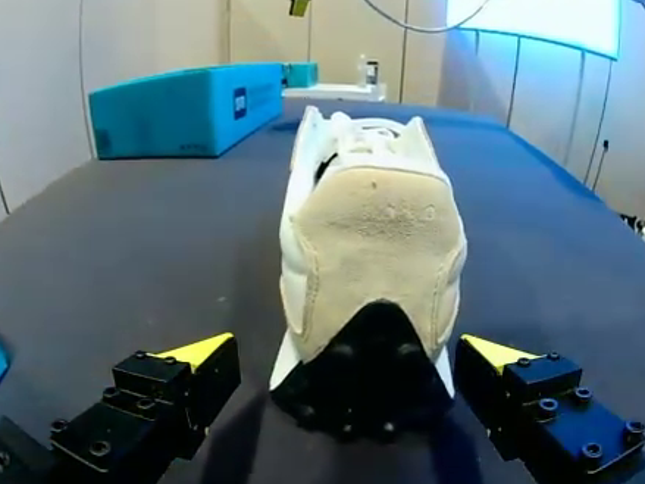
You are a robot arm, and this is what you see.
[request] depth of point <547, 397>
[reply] approximately 0.059m
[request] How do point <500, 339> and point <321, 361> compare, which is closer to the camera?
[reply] point <321, 361>
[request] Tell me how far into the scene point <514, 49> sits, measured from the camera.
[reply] approximately 1.506m
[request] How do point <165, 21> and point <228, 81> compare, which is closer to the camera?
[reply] point <228, 81>
